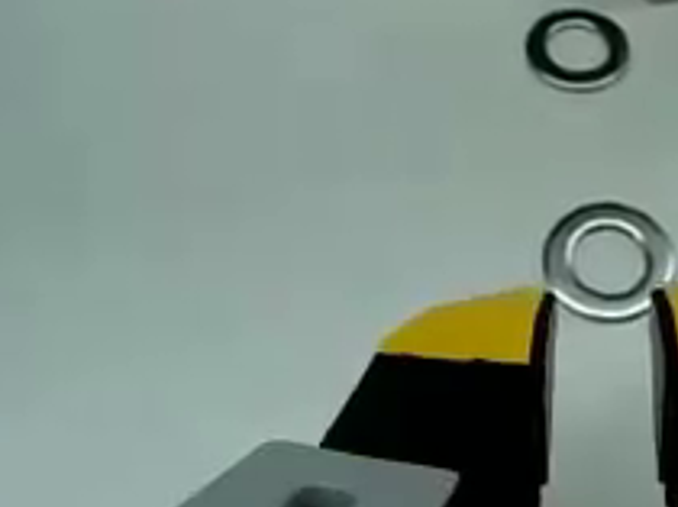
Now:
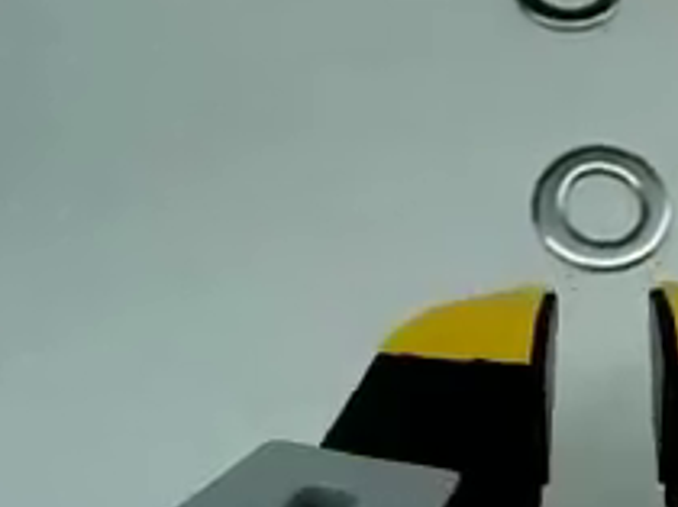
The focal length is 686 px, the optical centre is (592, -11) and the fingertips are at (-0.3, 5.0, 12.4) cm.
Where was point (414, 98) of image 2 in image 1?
[427, 154]
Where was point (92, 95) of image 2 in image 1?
[106, 137]
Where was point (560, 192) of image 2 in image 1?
[568, 247]
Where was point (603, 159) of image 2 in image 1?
[610, 215]
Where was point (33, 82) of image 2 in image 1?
[48, 121]
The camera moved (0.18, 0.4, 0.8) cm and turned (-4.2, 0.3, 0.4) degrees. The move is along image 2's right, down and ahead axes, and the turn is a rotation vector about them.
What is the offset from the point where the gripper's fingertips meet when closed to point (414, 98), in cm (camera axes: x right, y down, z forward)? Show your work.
Same point in image 1: (427, 154)
Lens distortion: small
With the camera's turn undone = (427, 154) rotated by (4.2, -0.3, -0.4) degrees = (427, 103)
Shift in x = 427 - 414 = 13 px
Pixels from centre = 427 - 592 = -165 px
Depth = (focal length × move right - pixels from centre × move ahead) / shift = (686 × 0.18 - (-165) × 0.8) / 13 = (123.48 - (-132)) / 13 = 255.48 / 13 = 19.7 cm
Right of the camera = (x - centre x) × depth / focal length = (414 - 592) × 19.7 / 686 = -5.1 cm
Down from the camera = (y - centre y) × depth / focal length = (98 - (-11)) × 19.7 / 686 = 3.1 cm
From the fingertips = (right, down, depth) - fingertips = (-5.1, 3.1, 19.7) - (-0.3, 5.0, 12.4) = (-4.8, -1.9, 7.3) cm
Between the fingers? no
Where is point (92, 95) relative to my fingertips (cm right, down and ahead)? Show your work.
Same point in image 1: (106, 137)
Lens distortion: too large to triangulate
Estimated depth ≈ 17.8 cm
Right of the camera ≈ -16.3 cm
Down from the camera ≈ 3.4 cm
From the fingertips = (right, down, depth) - fingertips = (-16.3, 3.4, 17.8) - (-0.3, 5.0, 12.4) = (-16.0, -1.6, 5.4) cm
Between the fingers? no
